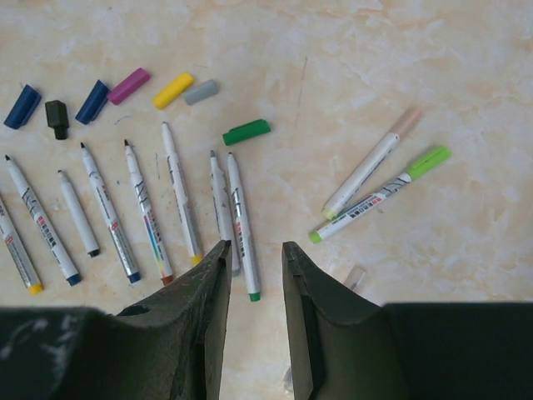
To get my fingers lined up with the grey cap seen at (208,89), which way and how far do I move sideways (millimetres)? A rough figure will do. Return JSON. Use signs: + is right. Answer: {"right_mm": -47}
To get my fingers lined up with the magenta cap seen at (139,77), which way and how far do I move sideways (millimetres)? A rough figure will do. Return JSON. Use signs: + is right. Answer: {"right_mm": -110}
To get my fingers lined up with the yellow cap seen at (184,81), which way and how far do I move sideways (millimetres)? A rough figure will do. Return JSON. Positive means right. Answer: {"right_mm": -69}
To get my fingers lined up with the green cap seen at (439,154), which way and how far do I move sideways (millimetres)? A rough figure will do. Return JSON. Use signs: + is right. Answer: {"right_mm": 152}
